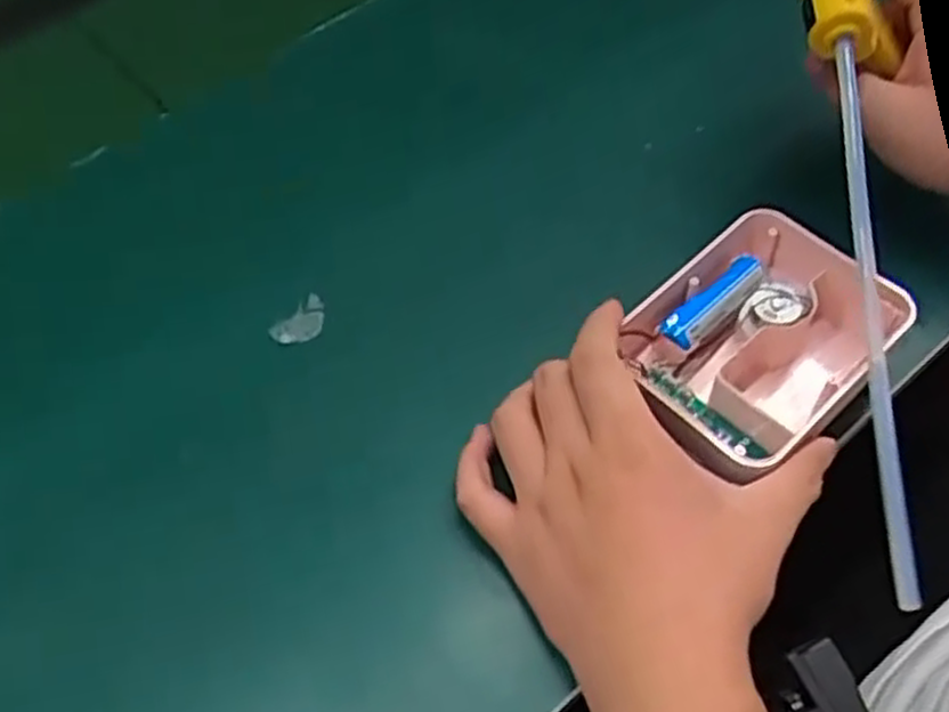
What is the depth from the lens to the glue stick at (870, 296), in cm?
40.4
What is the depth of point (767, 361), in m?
0.414
